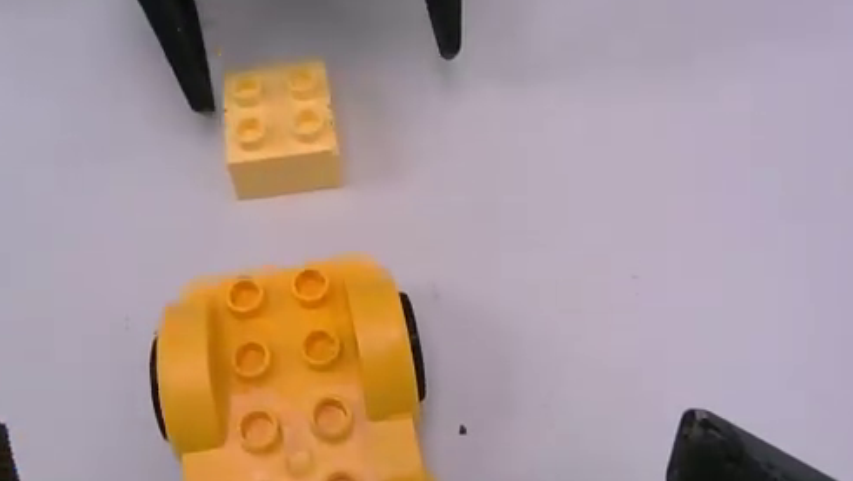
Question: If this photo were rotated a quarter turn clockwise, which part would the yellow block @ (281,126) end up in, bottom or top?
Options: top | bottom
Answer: top

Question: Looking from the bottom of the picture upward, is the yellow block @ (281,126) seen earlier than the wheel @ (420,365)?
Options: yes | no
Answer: no

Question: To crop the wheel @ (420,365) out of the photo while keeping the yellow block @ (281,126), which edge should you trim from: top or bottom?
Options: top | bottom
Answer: bottom

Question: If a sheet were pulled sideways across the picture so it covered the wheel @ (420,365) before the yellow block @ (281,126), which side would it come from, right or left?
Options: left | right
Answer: right

